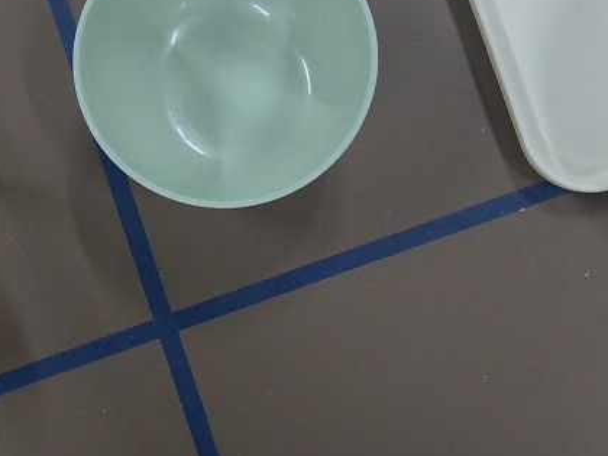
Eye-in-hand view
[request] Camera distance of the spot at pixel <36, 300>? (Unit: millimeters) A rough figure will do. Digits only.
[reply] 336
[request] Camera distance of the spot at pixel <569, 97>? (Unit: millimeters) A rough figure will do. Digits only.
[reply] 351
[request] Camera distance of the spot at pixel <498, 395>? (Unit: millimeters) A rough figure will do. Digits only.
[reply] 337
[request] Camera distance of the spot at pixel <238, 168>? (Unit: millimeters) A rough figure will do. Digits only.
[reply] 331
[request] Camera distance of the spot at pixel <197, 149>? (Unit: millimeters) A rough figure will do. Digits only.
[reply] 334
[request] Camera distance of the spot at pixel <516, 126>? (Unit: millimeters) A rough figure will do. Digits only.
[reply] 343
[request] The spot at pixel <132, 10> — depth? (Unit: millimeters) A rough figure will do. Digits only.
[reply] 312
